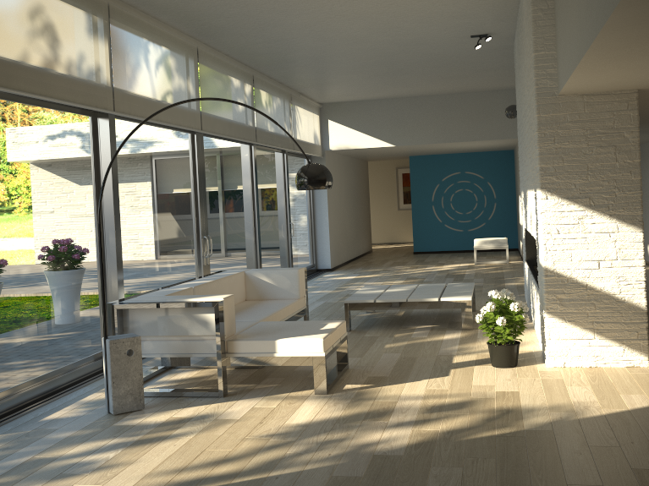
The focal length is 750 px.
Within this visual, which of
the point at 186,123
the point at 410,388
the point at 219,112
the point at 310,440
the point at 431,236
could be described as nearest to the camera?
the point at 310,440

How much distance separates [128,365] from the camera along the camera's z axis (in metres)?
4.81

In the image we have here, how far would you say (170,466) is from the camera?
3.79 meters

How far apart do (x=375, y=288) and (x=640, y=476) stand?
4935 mm

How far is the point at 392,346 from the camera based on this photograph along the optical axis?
6504 millimetres

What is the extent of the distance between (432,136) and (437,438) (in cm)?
965

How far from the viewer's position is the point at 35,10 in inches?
201

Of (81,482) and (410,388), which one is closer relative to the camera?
(81,482)

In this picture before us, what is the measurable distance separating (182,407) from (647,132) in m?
7.16

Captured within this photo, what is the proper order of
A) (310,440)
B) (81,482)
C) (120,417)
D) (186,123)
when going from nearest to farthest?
(81,482), (310,440), (120,417), (186,123)

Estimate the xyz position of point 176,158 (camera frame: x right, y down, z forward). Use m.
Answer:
(-1.47, -0.84, 7.47)

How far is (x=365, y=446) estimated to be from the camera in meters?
3.91

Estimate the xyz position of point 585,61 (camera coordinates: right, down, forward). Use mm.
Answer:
(1385, -967, 3925)

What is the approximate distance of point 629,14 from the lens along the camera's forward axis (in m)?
2.90

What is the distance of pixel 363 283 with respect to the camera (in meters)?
11.5

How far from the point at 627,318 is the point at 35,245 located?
4.19 meters

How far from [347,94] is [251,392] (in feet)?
26.6

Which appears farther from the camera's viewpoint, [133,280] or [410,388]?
[133,280]

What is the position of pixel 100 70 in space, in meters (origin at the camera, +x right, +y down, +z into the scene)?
(-1.77, -1.37, 5.93)

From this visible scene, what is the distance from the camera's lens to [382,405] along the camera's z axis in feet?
15.3

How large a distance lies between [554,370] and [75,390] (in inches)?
135

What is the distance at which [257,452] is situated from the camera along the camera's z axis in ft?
12.9

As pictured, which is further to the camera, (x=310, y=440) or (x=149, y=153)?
(x=149, y=153)
